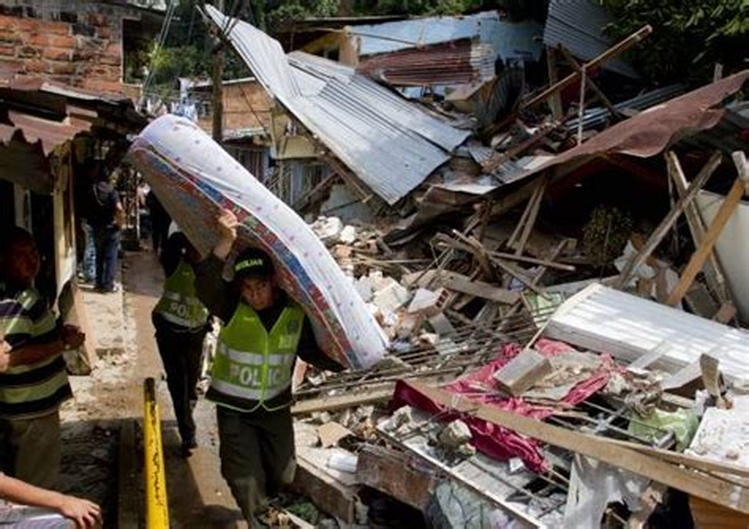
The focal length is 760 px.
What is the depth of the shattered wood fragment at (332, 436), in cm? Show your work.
Endpoints: (317, 433), (352, 433)
Actual size: about 26.1 cm
Size in pixels = 352 - 317 = 35 px
Depth = focal length * actual size / size in pixels = 760 * 26.1 / 35 = 566.7 cm
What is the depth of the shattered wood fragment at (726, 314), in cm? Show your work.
Endpoints: (731, 303), (718, 322)
Actual size: about 18.5 cm
Size in pixels = sqrt((731 - 718)^2 + (322 - 303)^2) = 23 px
Depth = focal length * actual size / size in pixels = 760 * 18.5 / 23 = 611.3 cm
